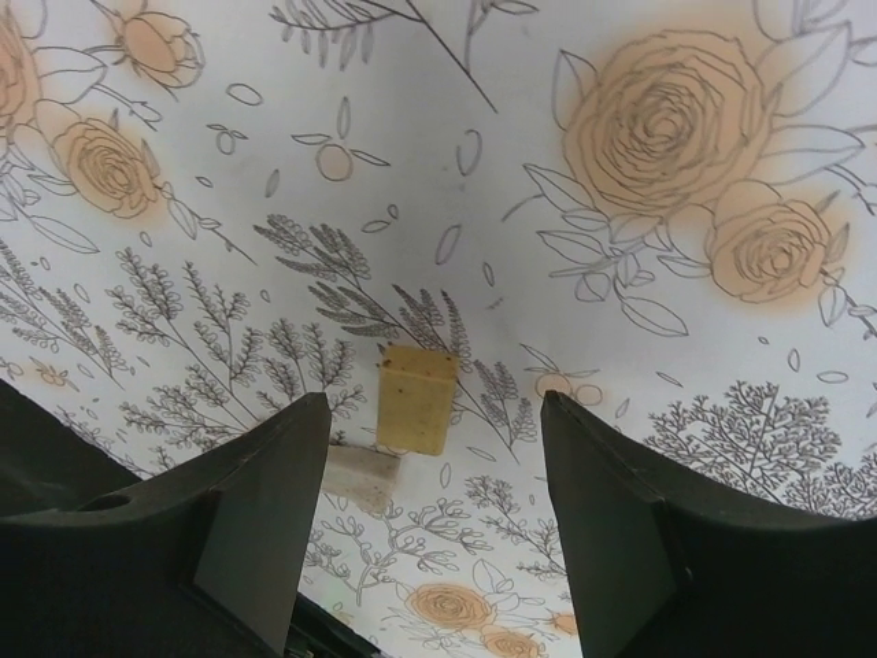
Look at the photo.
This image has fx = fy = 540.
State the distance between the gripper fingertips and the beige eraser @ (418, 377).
0.9 centimeters

